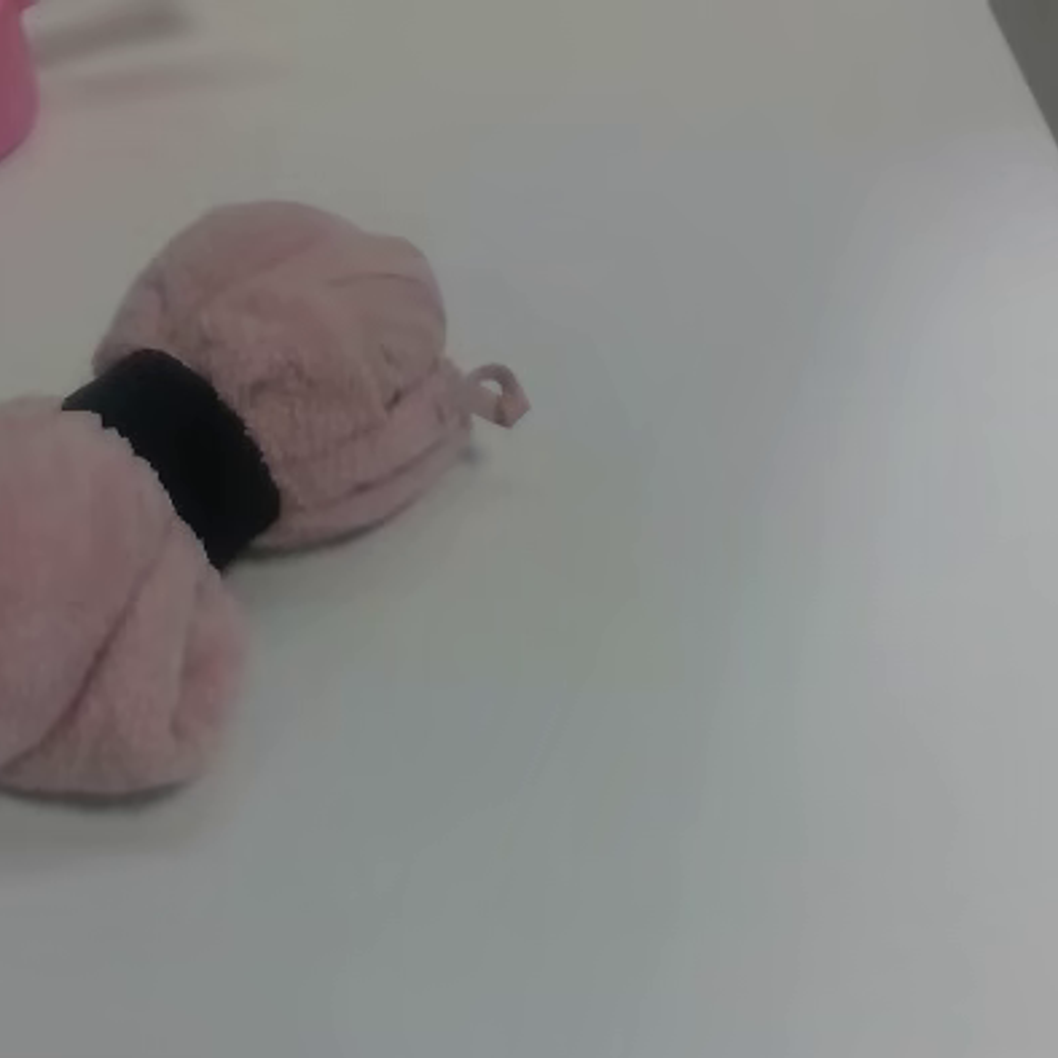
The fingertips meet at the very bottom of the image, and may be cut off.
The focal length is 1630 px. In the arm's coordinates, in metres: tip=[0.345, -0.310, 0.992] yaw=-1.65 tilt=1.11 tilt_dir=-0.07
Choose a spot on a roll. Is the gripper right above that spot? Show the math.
Roll: at (132, 495)
Going straight down, the gripper lands: below the picture
Offset right in the picture ≈ -0.079 m
Offset up in the picture ≈ 0.230 m
Picture right, in the arm's axes = (cos(yaw), sin(yaw)) = (cos(-1.65), sin(-1.65)) = (-0.079, -0.997)
Picture up, in the arm's axes = (-sin(yaw), cos(yaw)) = (0.997, -0.079)
Move = offset right · picture right + offset up · picture up = -0.079 · (-0.079, -0.997) + 0.230 · (0.997, -0.079) = (0.236, 0.061) m
New position = tip + move = (0.345, -0.310) + (0.236, 0.061) = (0.581, -0.249) m
Length of the move = √(0.236² + 0.061²) = 0.244 m
Lined up (within 0.02 m)? 0.244 ≥ 0.02, so no
